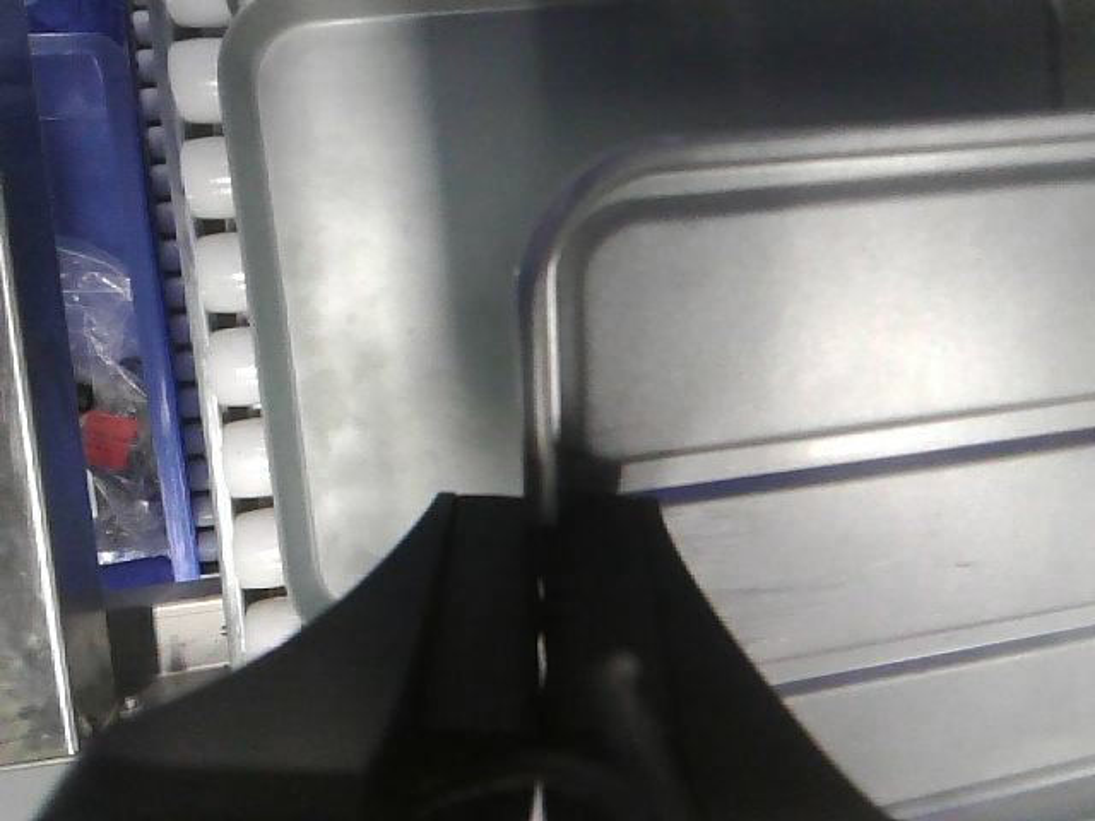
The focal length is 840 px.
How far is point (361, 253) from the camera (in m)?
0.32
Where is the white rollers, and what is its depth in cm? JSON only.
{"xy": [214, 276], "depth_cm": 30.0}
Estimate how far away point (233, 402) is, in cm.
30.1
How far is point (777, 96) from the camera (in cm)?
34.6
